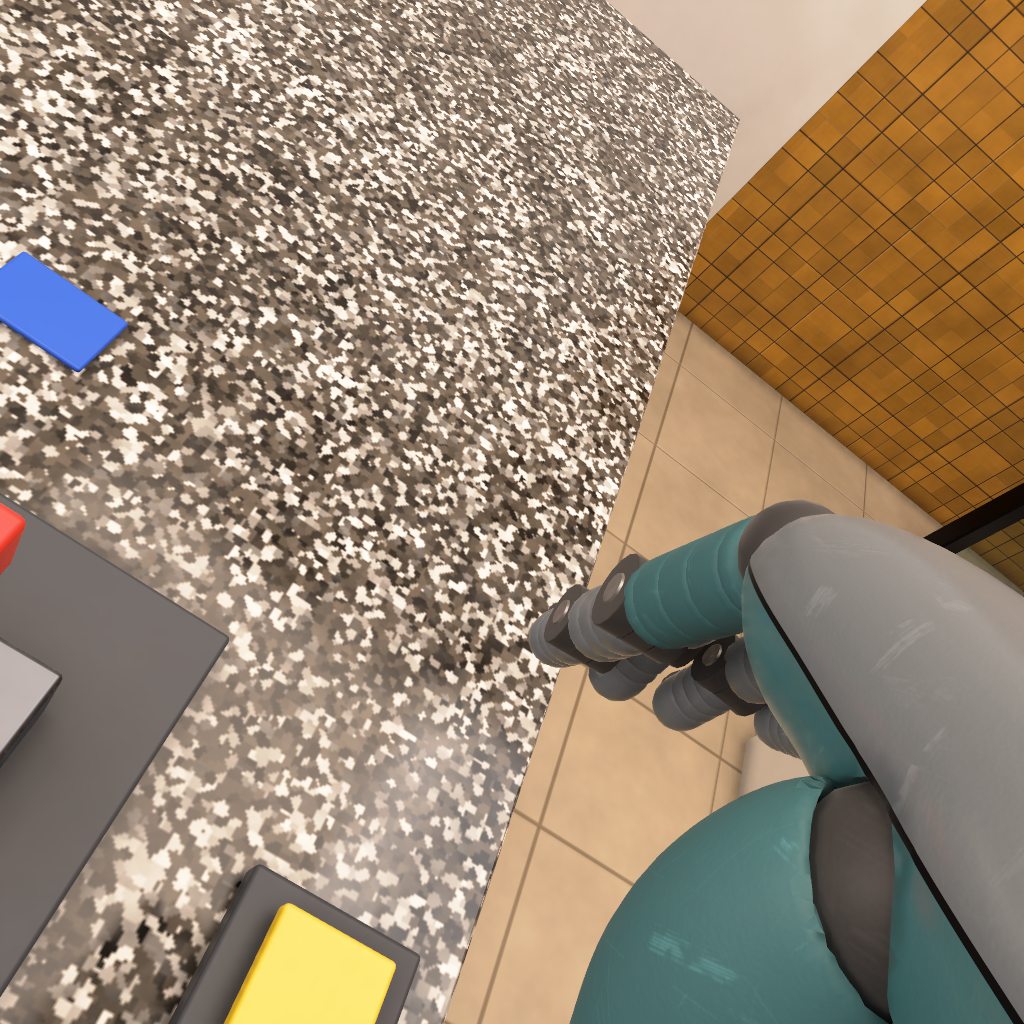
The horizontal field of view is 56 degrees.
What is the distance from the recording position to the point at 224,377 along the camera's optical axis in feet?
1.40

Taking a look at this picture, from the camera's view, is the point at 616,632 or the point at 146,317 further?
the point at 146,317

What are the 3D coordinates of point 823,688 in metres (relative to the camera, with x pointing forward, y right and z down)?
(0.105, 0.034, 0.019)

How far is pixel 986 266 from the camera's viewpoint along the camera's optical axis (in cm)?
205.8

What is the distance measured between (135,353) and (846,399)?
87.25 inches

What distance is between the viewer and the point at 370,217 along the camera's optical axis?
536mm

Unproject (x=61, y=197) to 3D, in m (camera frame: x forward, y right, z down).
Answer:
(0.427, -0.200, -0.139)

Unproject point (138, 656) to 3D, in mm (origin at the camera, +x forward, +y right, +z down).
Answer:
(328, -127, 49)

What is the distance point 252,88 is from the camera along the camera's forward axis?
1.755 feet

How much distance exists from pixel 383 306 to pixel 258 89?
0.493 ft

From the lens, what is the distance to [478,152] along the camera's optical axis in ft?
2.06

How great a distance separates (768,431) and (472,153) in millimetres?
1806

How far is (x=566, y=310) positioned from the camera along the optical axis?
1.954ft

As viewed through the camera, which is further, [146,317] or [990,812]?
[146,317]

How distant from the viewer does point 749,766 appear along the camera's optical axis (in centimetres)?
169.6

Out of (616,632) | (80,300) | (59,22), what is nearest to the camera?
(616,632)

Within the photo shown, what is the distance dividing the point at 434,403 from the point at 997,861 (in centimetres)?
43.1

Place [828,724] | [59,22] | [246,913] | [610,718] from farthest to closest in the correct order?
[610,718]
[59,22]
[246,913]
[828,724]

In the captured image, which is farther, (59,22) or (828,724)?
(59,22)

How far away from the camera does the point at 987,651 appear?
0.10m

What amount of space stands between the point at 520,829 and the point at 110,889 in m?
1.16

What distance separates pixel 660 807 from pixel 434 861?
1.27m

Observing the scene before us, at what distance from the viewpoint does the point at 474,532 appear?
1.524 ft
